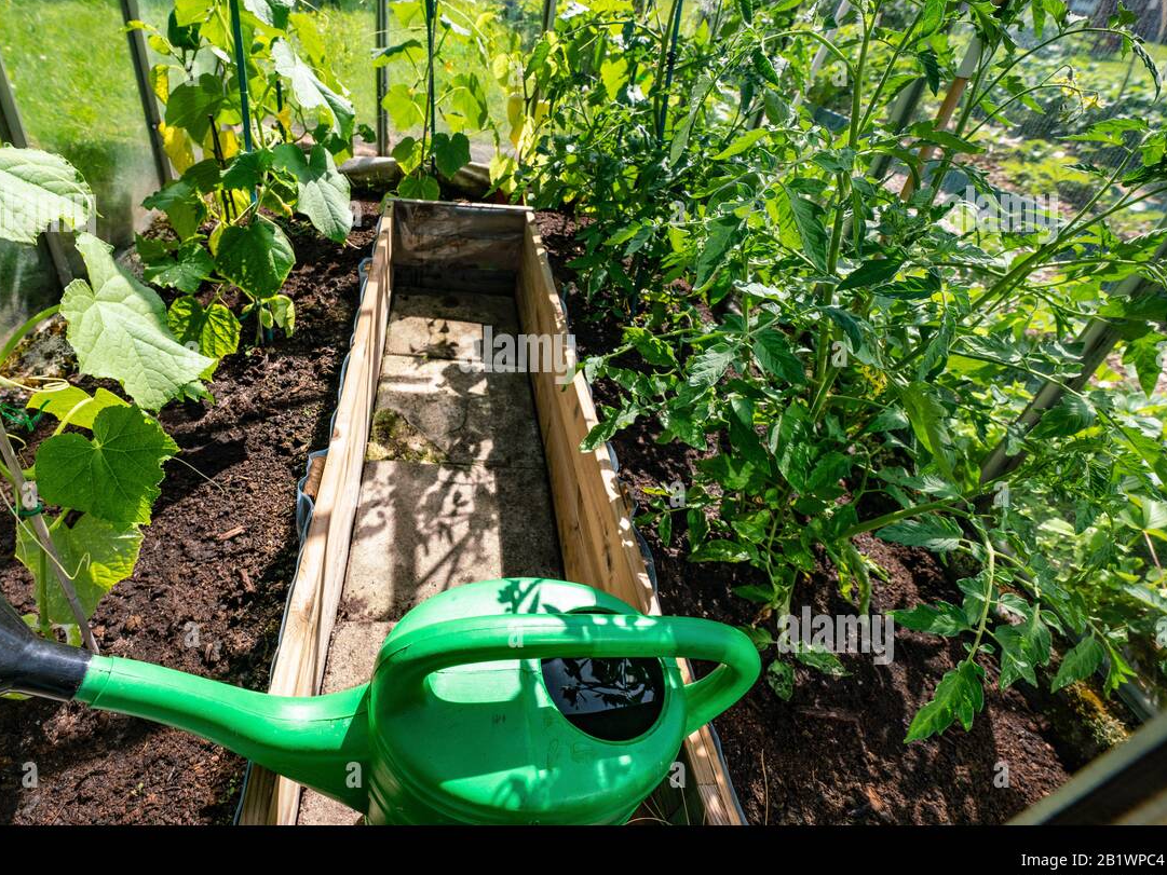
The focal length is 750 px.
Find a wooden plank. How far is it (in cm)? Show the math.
Position in the image: (328, 537)
Edge pixels: (265, 823), (391, 217)
Span in pixels = √((391 - 265)² + (823 - 217)²) = 619 px
Physical span ≈ 82.1 cm
Distance = focal length × physical span / span in pixels = 750 × 82.1 / 619 = 99.5 cm
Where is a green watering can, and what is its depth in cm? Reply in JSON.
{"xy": [389, 735], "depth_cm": 57.8}
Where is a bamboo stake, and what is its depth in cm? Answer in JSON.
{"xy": [15, 469], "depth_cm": 67.5}
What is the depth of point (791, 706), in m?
0.925
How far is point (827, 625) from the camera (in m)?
0.991
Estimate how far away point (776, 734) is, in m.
0.897
